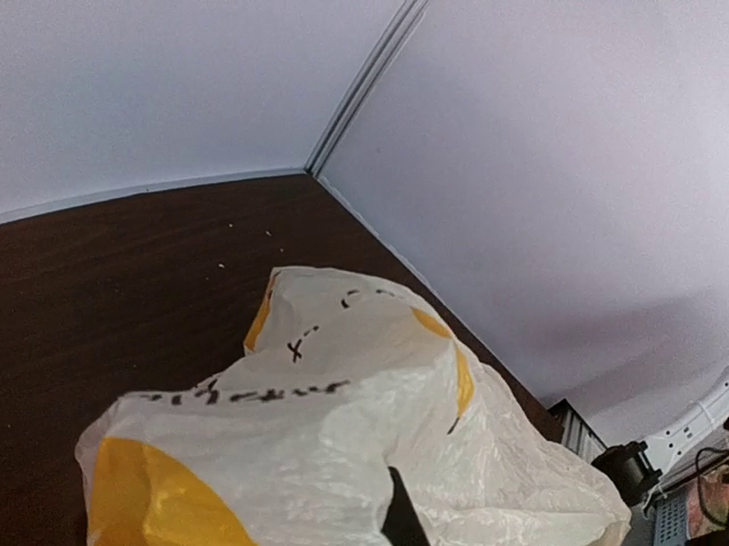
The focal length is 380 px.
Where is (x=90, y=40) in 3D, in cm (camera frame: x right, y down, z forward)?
(-29.8, -25.6, 26.9)

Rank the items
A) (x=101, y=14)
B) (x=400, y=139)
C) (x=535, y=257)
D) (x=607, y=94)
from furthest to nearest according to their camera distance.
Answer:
(x=400, y=139) → (x=535, y=257) → (x=607, y=94) → (x=101, y=14)

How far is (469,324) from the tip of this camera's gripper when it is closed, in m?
0.65

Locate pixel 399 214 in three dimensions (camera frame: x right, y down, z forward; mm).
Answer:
(48, -136, 735)

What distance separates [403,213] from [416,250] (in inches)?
3.01

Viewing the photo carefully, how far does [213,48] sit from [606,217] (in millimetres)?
631

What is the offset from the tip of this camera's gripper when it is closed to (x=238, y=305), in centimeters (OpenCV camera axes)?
(-15.9, -2.8, 33.5)

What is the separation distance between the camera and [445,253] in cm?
70.6

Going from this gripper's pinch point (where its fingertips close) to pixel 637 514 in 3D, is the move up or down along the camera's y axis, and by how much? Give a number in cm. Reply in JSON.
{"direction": "down", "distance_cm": 39.6}

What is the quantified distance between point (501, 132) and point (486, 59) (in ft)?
0.44

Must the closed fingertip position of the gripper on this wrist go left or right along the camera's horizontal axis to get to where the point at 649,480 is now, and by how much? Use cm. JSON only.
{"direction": "right", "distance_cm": 35.4}

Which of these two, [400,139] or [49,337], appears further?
[400,139]

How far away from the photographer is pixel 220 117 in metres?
0.51

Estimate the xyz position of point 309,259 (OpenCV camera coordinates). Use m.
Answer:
(-0.096, -0.036, 0.559)

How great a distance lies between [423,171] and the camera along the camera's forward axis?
68.7 centimetres

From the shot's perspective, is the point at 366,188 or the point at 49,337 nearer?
the point at 49,337

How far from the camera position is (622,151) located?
0.49 meters

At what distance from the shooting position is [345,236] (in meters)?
0.66

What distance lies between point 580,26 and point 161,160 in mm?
685

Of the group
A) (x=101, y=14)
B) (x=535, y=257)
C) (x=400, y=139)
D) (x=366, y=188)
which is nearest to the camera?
(x=101, y=14)

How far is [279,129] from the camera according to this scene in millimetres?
630

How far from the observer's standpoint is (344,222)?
2.260 feet

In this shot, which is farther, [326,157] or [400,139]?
[326,157]

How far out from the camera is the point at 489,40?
55.1 cm

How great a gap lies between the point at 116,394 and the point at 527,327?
24.98 inches

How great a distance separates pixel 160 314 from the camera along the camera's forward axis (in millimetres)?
359

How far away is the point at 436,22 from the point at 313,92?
0.868 feet
